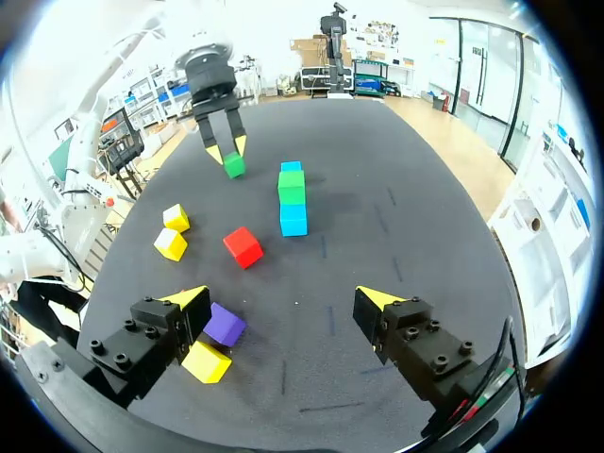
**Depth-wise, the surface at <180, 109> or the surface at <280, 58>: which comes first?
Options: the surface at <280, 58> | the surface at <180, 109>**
the surface at <280, 58>

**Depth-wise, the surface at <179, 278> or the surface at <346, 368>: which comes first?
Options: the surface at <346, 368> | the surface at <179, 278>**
the surface at <346, 368>

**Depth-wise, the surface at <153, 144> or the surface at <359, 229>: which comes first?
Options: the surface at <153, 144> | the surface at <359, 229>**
the surface at <359, 229>

